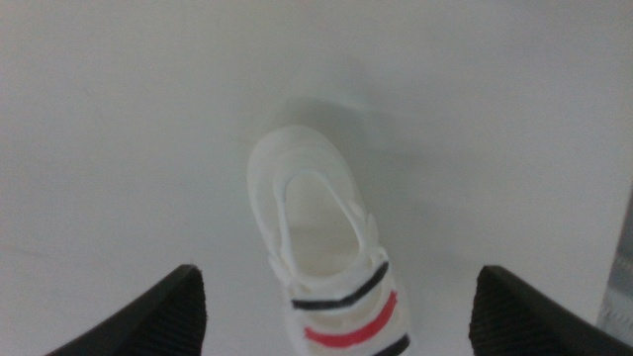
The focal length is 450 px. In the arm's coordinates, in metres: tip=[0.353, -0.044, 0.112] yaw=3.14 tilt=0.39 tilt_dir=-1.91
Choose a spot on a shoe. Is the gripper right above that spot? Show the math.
Shoe: at (346, 310)
Spot straight below the gripper: (305, 255)
Error right in the picture ~ 0.015 m
Error up in the picture ~ -0.019 m
Picture right, in the arm's axes = (cos(yaw), sin(yaw)) = (cos(3.14), sin(3.14)) = (-1.000, 0.002)
Picture up, in the arm's axes = (-sin(yaw), cos(yaw)) = (-0.002, -1.000)
Move = error right * picture right + error up * picture up = 0.015 * (-1.000, 0.002) + (-0.019) * (-0.002, -1.000) = (-0.015, 0.019) m
Target = tip + move = (0.353, -0.044) + (-0.015, 0.019) = (0.338, -0.025) m
Distance to move = sqrt((-0.015)**2 + 0.019**2) = 0.024 m
Lined up (within 0.02 m)? 0.024 >= 0.02, so no
